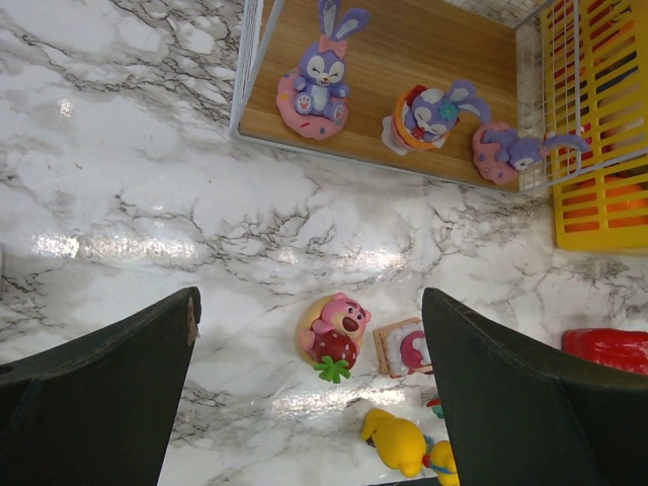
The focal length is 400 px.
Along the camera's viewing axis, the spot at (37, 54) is 282 mm out.
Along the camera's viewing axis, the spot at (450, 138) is 389 mm out.
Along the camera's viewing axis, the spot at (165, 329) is 119 mm out.
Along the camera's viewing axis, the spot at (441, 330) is 125 mm out.
